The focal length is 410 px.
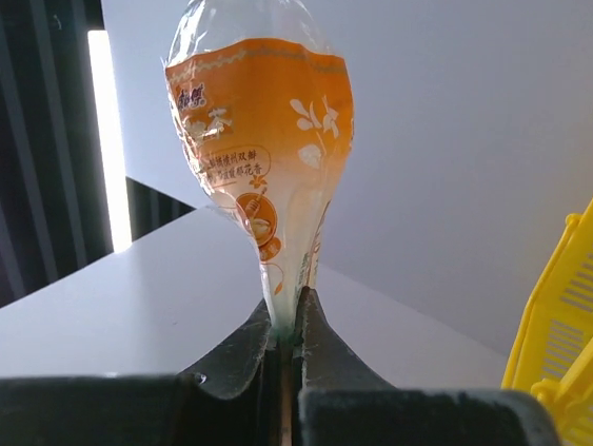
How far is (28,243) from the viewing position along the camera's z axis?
2765 millimetres

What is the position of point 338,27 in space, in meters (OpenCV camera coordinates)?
(0.065, -0.298, 0.625)

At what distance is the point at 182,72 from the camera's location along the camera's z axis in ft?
0.328

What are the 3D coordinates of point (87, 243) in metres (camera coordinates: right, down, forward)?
(-1.538, 0.148, 3.088)

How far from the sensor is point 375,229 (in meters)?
0.719

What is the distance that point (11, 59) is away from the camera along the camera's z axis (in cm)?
236.0

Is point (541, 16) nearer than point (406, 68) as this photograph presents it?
Yes

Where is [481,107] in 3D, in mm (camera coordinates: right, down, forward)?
(255, -160, 552)

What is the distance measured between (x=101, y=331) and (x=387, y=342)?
43.9 centimetres

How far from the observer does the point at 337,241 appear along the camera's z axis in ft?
2.559

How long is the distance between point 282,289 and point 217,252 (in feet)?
2.394

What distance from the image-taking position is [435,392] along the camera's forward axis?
0.032m

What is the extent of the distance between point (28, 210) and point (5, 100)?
2.248ft

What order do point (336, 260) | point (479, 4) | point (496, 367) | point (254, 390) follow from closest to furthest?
point (254, 390)
point (479, 4)
point (496, 367)
point (336, 260)

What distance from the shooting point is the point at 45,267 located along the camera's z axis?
289.8cm

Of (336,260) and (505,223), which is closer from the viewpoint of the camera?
(505,223)

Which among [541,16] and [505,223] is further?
[505,223]

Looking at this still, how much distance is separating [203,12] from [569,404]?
0.335m

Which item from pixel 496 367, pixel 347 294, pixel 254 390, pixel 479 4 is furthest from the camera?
pixel 347 294

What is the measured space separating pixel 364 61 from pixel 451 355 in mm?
484

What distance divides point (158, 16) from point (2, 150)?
7.313 feet

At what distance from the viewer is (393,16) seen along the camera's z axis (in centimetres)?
57.4

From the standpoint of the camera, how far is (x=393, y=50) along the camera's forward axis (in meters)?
0.591
